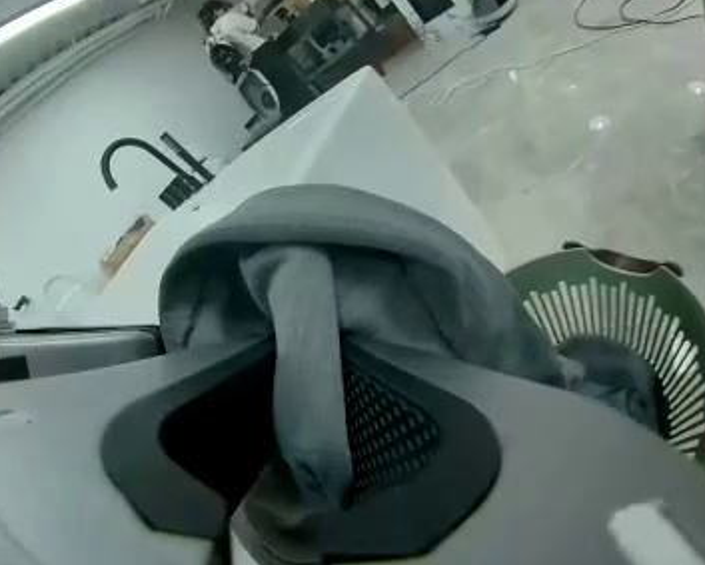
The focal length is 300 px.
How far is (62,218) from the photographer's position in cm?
222.4

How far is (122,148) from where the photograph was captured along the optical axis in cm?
260.4

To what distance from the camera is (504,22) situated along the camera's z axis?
1.214 m

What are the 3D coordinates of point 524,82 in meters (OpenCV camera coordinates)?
(0.700, -0.716, 0.934)

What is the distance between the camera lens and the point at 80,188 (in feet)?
7.627

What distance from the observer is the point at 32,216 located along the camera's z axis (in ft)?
6.548

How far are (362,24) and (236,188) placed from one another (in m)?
2.421

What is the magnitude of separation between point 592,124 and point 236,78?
2405 millimetres

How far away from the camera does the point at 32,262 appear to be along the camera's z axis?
80.43 inches

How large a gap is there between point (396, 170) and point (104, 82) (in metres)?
4.114

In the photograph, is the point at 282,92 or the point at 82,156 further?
the point at 82,156

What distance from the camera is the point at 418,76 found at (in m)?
1.607

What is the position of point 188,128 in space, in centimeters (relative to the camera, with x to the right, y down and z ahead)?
(-211.7, -189.4, 317.6)

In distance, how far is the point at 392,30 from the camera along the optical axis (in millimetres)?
2046

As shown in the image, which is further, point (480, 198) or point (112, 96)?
point (112, 96)

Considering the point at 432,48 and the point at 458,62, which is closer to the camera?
the point at 458,62

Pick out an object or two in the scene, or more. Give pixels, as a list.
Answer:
- cloth [308, 370]
- basket [632, 338]

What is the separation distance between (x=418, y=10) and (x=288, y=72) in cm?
112.8
